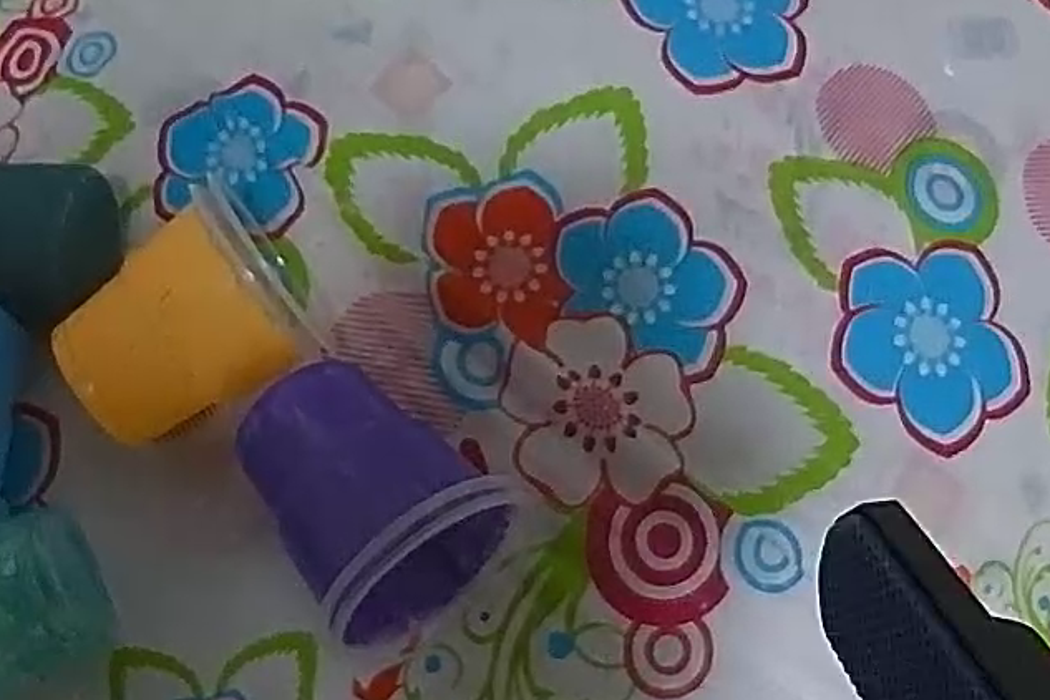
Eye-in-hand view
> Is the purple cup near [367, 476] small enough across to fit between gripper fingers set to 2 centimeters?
no
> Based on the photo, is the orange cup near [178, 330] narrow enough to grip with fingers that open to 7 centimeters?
yes
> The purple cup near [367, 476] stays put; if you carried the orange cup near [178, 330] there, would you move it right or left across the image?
right
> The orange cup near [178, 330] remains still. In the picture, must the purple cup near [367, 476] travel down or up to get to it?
up
